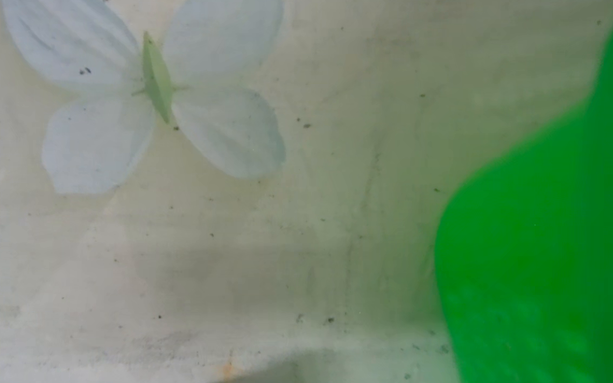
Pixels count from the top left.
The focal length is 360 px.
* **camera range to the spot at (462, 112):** 6.6 inches.
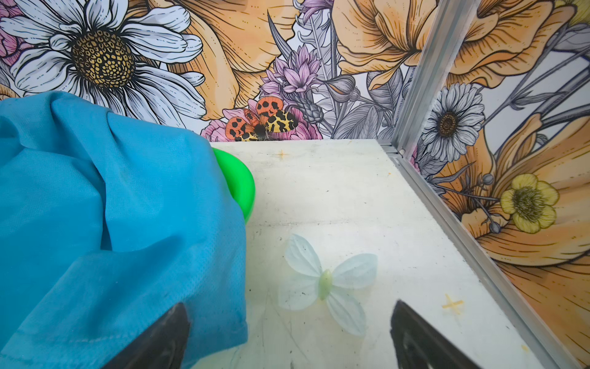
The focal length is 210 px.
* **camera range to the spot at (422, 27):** 13.8 inches.
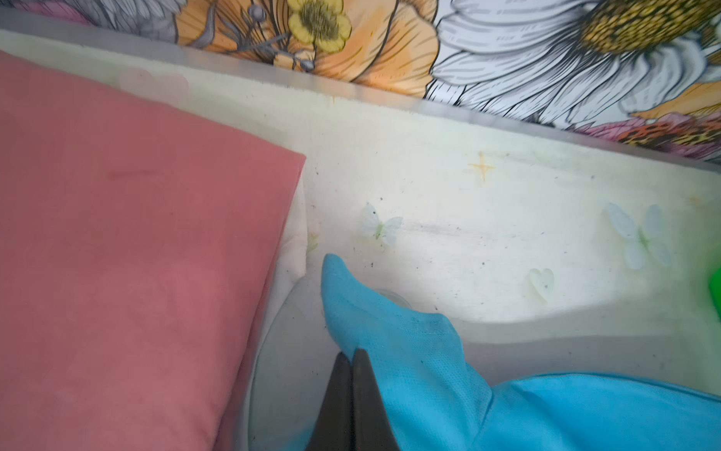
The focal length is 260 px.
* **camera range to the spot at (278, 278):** 8.0 inches.
